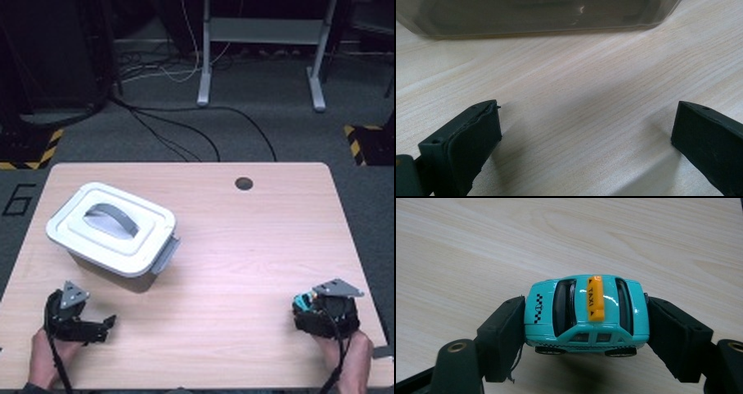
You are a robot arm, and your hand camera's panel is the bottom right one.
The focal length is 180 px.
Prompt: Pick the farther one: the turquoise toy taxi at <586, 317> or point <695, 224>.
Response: point <695, 224>

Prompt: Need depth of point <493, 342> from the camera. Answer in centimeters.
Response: 6.0

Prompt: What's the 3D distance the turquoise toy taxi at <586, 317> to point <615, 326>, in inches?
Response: 0.5

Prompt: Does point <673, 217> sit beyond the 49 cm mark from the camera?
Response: No

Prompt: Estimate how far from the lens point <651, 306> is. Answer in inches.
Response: 3.3

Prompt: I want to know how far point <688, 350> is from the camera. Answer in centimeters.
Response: 6.3

